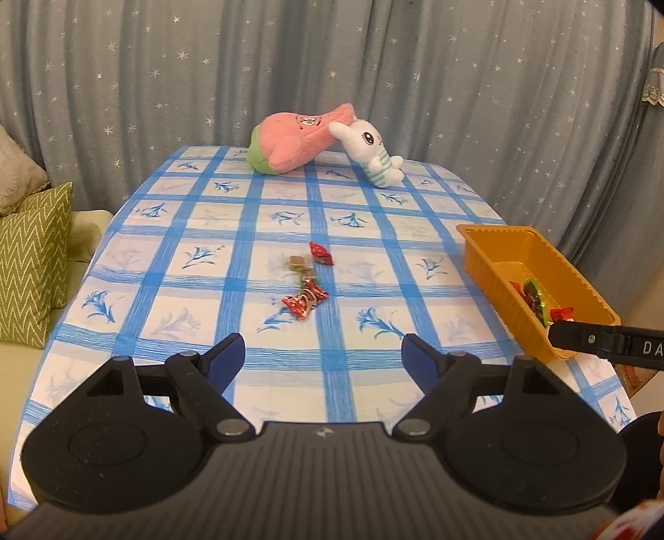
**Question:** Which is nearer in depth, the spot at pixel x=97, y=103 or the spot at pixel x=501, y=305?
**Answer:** spot at pixel x=501, y=305

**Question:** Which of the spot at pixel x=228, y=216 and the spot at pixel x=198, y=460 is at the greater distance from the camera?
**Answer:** spot at pixel x=228, y=216

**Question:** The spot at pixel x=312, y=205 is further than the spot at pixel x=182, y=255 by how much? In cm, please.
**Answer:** 15.2

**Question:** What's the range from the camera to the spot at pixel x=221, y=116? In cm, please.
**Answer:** 76.9

